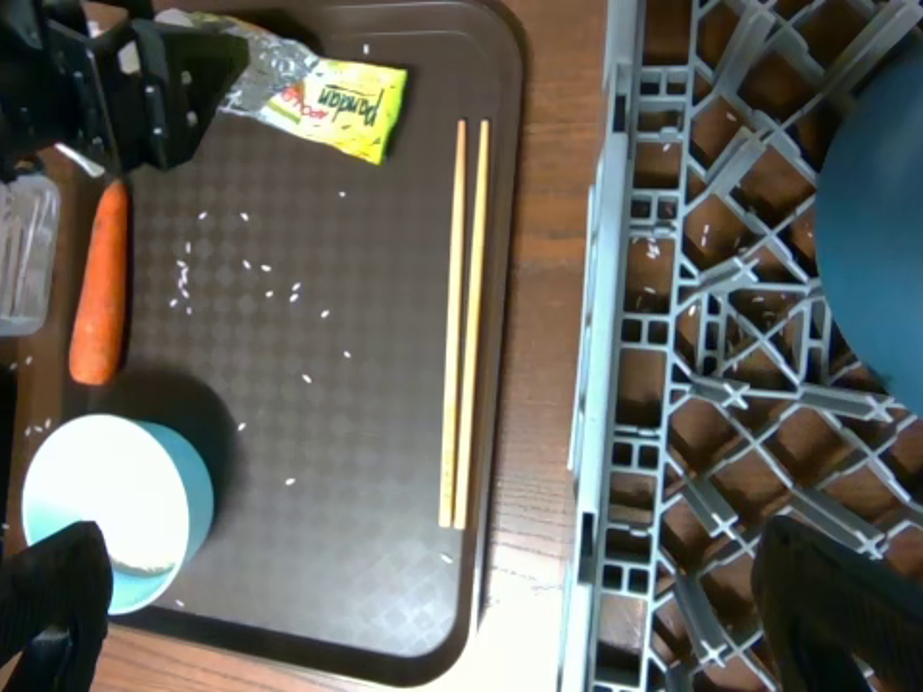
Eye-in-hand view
the carrot near (102, 300) left/right from fingers:
left: 220 mm
the carrot near (102, 300) axial distance ahead of gripper:
307 mm
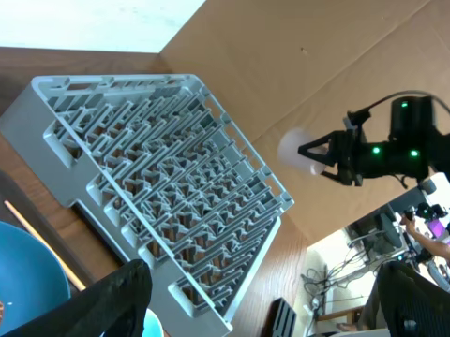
the dark blue plate near (14, 271) left/right from fingers:
left: 293 mm
the dark blue plate near (14, 271) axial distance ahead of gripper:
189 mm
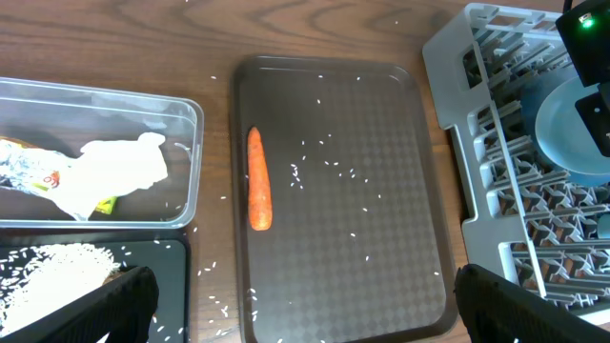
the carrot near (259, 194) left/right from fingers:
left: 58 mm
the carrot near (259, 194) axial distance ahead of gripper:
257 mm
